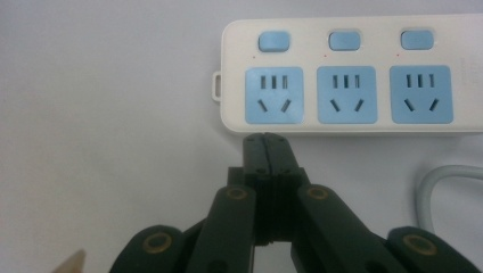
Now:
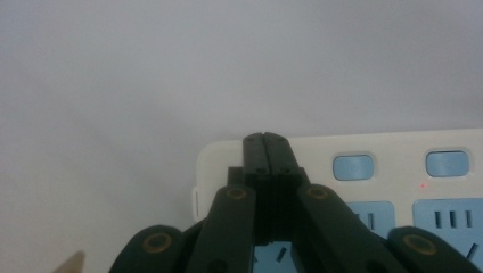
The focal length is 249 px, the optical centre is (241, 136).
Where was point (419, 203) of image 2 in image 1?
[395, 68]
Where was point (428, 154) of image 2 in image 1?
[403, 32]
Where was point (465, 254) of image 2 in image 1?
[428, 106]
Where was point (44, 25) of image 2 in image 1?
out of view
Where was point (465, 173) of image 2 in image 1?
[430, 47]
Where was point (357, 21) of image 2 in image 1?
out of view
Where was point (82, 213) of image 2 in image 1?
[115, 96]
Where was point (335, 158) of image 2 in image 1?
[331, 34]
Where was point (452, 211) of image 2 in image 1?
[420, 74]
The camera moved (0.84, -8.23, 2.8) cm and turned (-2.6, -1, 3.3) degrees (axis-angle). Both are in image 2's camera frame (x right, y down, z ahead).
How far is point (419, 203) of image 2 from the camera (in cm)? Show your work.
Same point in image 1: (395, 68)
Lens distortion: small
Without the rotation = (395, 68) rotated by (2.6, 1, -3.3) degrees = (399, 46)
Disparity in y = 46 - 203 = -157 px
Pixels from centre = 46 - 136 = -90 px
Depth = (focal length * move down - pixels from centre * move ahead) / disparity = (249 * (-8.23) - (-90) * 2.8) / (-157) = (-2049.27 - (-252)) / (-157) = -1797.27 / (-157) = 11.4 cm
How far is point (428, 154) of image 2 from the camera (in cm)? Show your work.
Same point in image 1: (403, 32)
Lens distortion: small
Without the rotation = (403, 32) rotated by (2.6, 1, -3.3) degrees = (406, 7)
Disparity in y = 7 - 154 = -147 px
Pixels from centre = 7 - 136 = -129 px
Depth = (focal length * move down - pixels from centre * move ahead) / disparity = (249 * (-8.23) - (-129) * 2.8) / (-147) = (-2049.27 - (-361.2)) / (-147) = -1688.07 / (-147) = 11.5 cm
